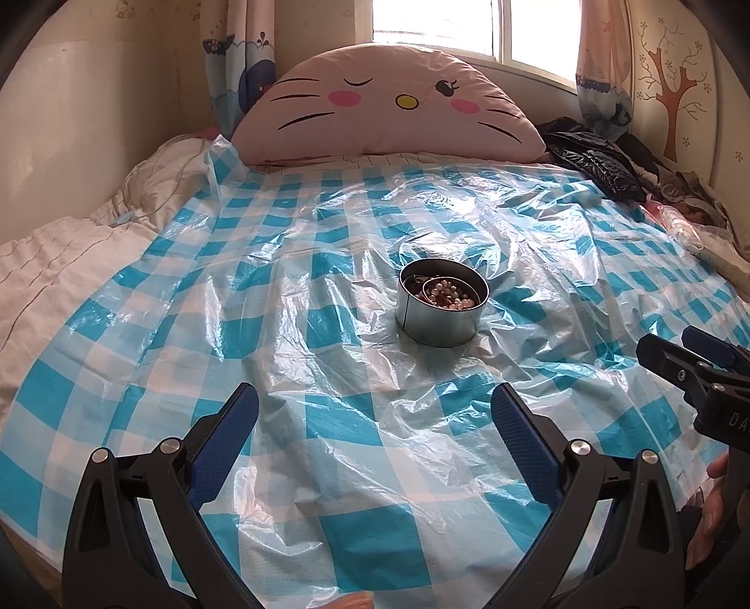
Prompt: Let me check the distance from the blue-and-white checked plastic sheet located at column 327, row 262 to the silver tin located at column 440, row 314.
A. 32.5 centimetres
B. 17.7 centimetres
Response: B

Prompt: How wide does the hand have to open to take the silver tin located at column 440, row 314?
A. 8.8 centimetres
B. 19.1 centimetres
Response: A

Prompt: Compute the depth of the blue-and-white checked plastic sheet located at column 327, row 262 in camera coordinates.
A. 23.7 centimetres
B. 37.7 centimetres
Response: B

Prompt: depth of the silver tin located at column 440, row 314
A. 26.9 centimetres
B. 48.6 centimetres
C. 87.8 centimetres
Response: A

